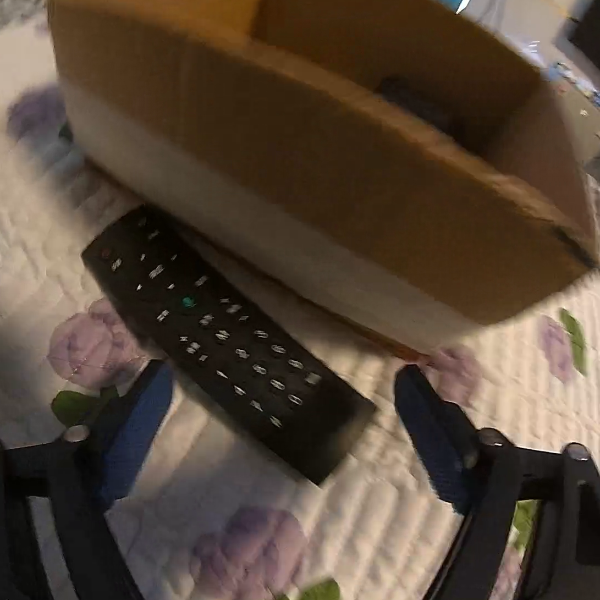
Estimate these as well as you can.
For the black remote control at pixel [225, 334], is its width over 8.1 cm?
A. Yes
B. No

B

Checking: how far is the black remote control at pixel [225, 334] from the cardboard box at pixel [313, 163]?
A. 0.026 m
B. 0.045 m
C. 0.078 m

C

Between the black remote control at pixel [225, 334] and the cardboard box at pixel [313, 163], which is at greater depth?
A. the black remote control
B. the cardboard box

A

